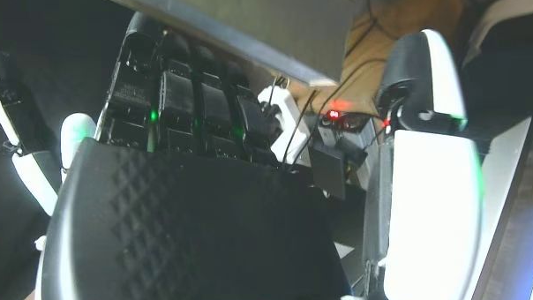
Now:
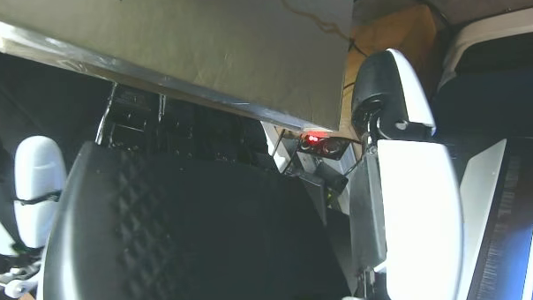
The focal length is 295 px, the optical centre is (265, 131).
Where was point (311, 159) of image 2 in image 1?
[331, 133]
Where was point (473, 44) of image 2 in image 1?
[500, 21]
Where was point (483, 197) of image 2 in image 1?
[504, 174]
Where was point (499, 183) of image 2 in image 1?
[521, 159]
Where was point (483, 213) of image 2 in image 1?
[503, 187]
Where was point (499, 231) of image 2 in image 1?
[518, 207]
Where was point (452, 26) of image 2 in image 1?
[479, 3]
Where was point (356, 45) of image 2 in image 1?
[379, 23]
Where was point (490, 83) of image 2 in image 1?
[516, 60]
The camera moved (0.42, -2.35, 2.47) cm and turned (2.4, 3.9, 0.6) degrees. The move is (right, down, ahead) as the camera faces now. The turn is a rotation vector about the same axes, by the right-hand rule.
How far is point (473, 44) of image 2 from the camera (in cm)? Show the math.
Same point in image 1: (500, 21)
Lens distortion: too large to triangulate
Depth ~ 60.5 cm
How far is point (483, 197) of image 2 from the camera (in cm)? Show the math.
Same point in image 1: (504, 174)
Lens distortion: too large to triangulate
Depth ~ 54.3 cm
